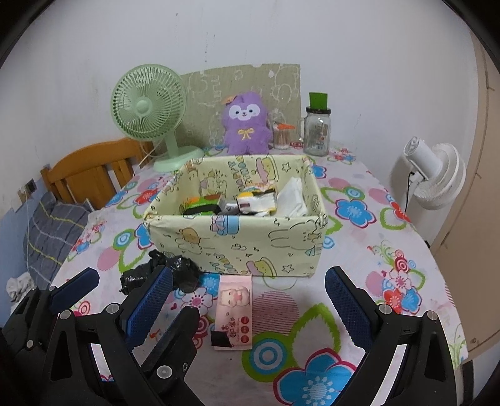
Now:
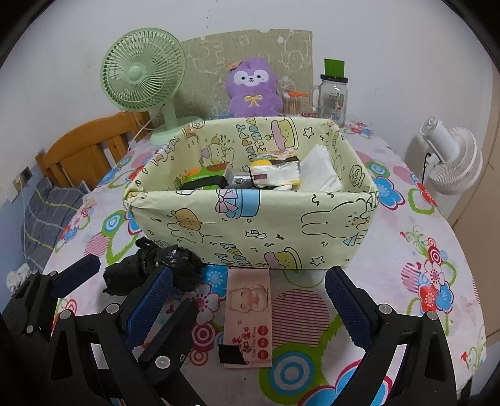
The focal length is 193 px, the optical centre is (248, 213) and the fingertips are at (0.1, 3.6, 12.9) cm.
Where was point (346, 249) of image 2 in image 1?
[308, 258]
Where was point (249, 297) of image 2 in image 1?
[235, 296]
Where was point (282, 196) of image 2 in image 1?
[254, 220]
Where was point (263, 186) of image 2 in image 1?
[247, 212]
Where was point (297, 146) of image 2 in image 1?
[278, 178]
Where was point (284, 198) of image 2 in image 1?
[256, 221]
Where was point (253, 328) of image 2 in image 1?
[237, 318]
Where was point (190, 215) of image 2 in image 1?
[192, 233]
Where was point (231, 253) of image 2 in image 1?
[221, 262]
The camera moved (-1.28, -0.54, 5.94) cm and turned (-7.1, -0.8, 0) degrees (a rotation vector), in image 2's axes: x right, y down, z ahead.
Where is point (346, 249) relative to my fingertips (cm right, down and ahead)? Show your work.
Match in image 1: (308, 258)
Lens distortion: too large to triangulate
Depth by eye ~ 14.6 cm
Right of the camera ~ 8.3 cm
Down from the camera ~ 3.0 cm
Offset = (right, down, depth) - fingertips = (8.3, 3.0, 14.6) - (0.1, 3.6, 12.9) = (8.2, -0.6, 1.7) cm
Would closing now pinch that exact spot? no
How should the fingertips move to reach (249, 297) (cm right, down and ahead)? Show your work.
Match in image 1: (235, 296)
Lens distortion: small
Corrected for the turn = (235, 296) rotated by (7.1, 0.8, 0) degrees = (238, 269)
Parallax in y = 269 - 297 = -28 px
Pixels from centre = 269 - 213 = 56 px
Depth = (focal length * move down - pixels from centre * move ahead) / parallax = (193 * (-0.54) - 56 * 5.94) / (-28) = (-104.22 - 332.64) / (-28) = -436.86 / (-28) = 15.6 cm
Right of the camera ~ 0.1 cm
Down from the camera ~ 7.2 cm
Offset = (right, down, depth) - fingertips = (0.1, 7.2, 15.6) - (0.1, 3.6, 12.9) = (0.0, 3.6, 2.7) cm
Would closing now pinch that exact spot? no
